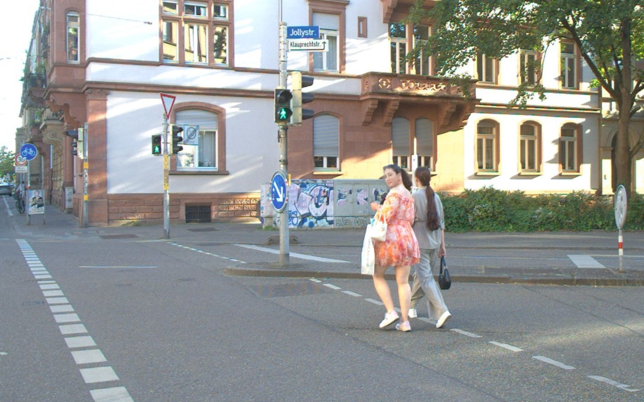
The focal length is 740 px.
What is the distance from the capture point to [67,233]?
958 inches

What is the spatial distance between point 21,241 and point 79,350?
15.2m

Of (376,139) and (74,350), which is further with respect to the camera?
(376,139)

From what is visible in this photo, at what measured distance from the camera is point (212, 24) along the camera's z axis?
28.2 metres

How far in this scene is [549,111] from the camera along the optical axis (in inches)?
1352

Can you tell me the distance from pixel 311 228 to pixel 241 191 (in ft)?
15.5

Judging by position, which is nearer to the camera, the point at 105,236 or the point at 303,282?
the point at 303,282

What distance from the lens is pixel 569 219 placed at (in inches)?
904

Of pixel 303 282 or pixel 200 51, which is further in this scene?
pixel 200 51

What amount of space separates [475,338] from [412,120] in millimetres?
24519

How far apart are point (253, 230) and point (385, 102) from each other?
907 cm

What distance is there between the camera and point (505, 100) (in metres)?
33.4

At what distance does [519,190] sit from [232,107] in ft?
38.1

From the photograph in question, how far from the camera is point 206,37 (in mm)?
33603

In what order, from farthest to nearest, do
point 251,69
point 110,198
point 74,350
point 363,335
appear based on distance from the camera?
point 251,69 > point 110,198 > point 363,335 > point 74,350

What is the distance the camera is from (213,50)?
2818cm

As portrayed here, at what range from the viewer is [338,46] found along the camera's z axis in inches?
1189

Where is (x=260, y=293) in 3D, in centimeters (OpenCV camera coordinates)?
(-87, 124, 1060)

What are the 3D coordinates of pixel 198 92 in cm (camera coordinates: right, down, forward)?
(-460, -387, 2781)

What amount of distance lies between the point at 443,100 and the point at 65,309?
23490 mm

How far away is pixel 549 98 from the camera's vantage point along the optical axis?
3436cm

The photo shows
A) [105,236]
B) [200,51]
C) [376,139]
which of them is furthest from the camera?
[200,51]

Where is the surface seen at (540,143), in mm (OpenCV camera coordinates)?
(10287, -2574, 34262)
